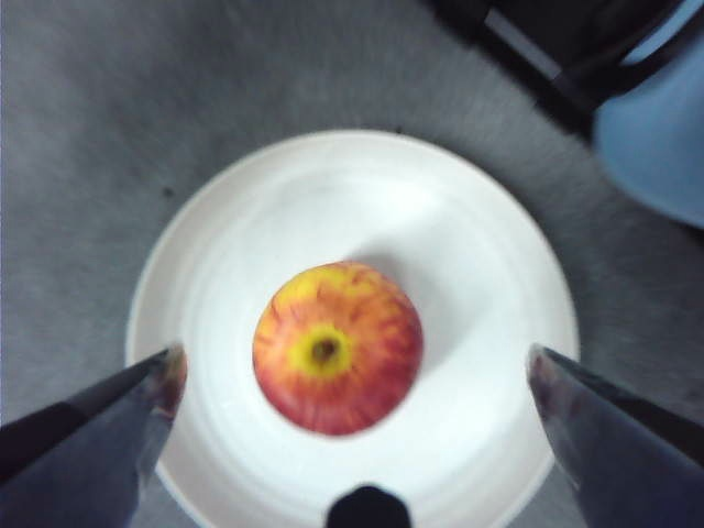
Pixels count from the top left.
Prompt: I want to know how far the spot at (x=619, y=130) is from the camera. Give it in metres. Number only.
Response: 0.197

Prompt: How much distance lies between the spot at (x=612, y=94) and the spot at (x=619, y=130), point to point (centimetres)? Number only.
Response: 2.3

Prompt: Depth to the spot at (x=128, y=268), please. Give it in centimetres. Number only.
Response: 25.1

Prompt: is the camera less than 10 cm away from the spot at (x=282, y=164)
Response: No.

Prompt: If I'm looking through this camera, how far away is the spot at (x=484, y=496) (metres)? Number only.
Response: 0.221

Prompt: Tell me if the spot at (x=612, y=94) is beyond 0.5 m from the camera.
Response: No.

